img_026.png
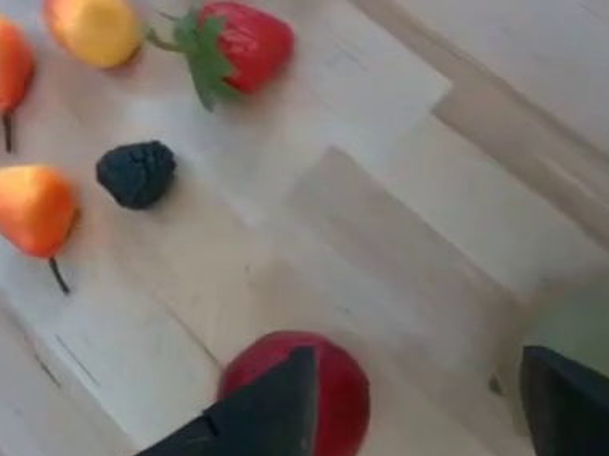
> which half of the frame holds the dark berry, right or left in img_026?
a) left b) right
a)
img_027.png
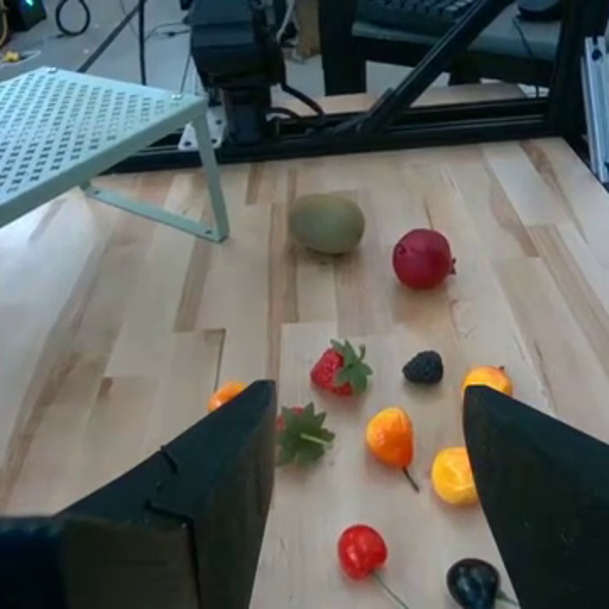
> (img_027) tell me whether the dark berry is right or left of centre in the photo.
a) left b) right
b)
